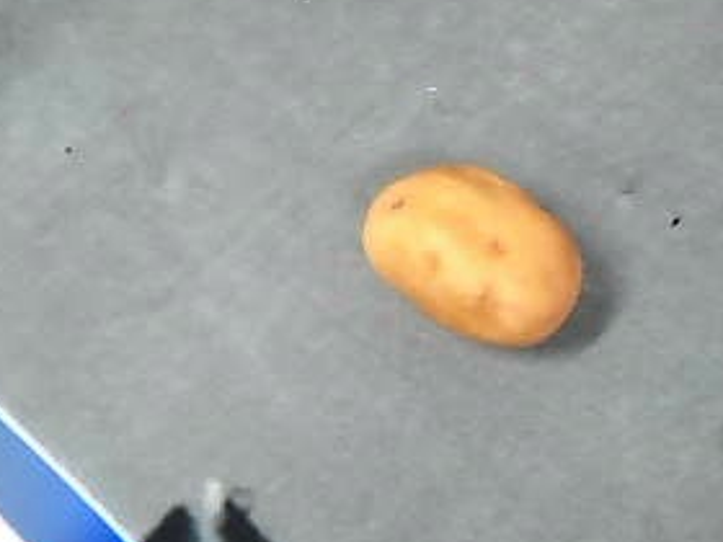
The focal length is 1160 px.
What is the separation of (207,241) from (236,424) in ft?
0.304

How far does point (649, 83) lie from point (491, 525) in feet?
0.717

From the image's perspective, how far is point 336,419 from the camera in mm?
486

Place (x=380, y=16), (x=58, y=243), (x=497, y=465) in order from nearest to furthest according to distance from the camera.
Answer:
1. (x=497, y=465)
2. (x=58, y=243)
3. (x=380, y=16)

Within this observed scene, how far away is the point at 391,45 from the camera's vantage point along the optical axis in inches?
22.68

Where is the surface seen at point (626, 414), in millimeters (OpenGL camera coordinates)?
(104, -57, -477)

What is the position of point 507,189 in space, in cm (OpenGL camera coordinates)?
(5.7, 3.2, -47.6)

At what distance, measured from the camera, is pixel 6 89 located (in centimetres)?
58.6

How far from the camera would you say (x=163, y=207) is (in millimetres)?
543

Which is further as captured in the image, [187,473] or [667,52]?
[667,52]

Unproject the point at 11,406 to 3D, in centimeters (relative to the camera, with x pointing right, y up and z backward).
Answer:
(-15.5, -6.0, -50.1)

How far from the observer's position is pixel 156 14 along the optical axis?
60.0 cm

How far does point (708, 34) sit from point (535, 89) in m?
0.080

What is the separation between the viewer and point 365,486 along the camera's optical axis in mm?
471

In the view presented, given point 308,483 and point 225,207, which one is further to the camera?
point 225,207

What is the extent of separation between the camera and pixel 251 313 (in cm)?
51.3

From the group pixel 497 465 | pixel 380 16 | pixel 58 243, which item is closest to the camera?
pixel 497 465

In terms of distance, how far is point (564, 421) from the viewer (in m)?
0.478

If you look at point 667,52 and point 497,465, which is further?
point 667,52

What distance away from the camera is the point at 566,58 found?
0.562 m

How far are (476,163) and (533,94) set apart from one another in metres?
0.045

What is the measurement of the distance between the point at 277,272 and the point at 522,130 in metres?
0.129

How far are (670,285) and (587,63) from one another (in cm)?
11.9
